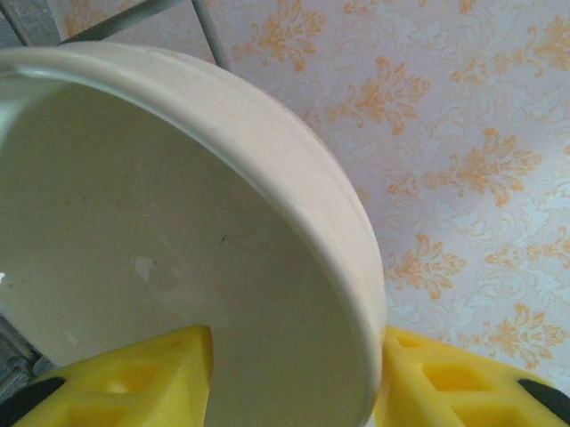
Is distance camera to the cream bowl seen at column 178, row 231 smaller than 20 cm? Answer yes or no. yes
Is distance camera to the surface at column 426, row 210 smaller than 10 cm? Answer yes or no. no
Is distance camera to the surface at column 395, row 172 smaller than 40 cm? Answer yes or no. yes
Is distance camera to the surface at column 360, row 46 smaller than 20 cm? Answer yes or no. no
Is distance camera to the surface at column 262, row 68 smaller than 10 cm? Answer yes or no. no
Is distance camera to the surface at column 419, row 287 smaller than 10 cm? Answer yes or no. no
